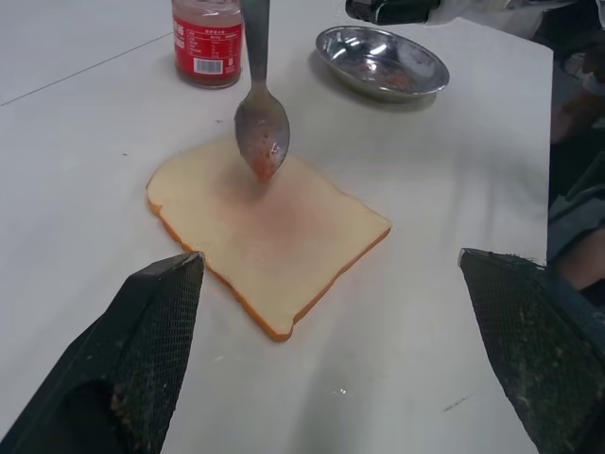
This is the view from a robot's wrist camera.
What's the camera-distance offset of the spot at pixel (414, 170) beyond the spot at pixel (412, 253) in inches?
Answer:
2.3
Can you tell if the jam jar located at (209, 40) is more than 6.7 in away from the camera?
Answer:
yes
Could you estimate how much farther the spot at pixel (424, 83) is from the camera than the spoon located at (261, 131) in inches?
Answer:
7.0
Which has the larger distance to the camera, the spot at pixel (126, 48) or the spot at pixel (508, 213)?
Answer:
spot at pixel (126, 48)
which is nearer, the spot at pixel (521, 375) or the spot at pixel (451, 184)
Answer:
spot at pixel (521, 375)
Work out how far the spoon located at (261, 131) is from the jam jar located at (209, 40). Use inches.
Answer:
5.6
Between the spot at pixel (521, 375) and the spot at pixel (414, 170), how far is it in inches?
Answer:
9.7
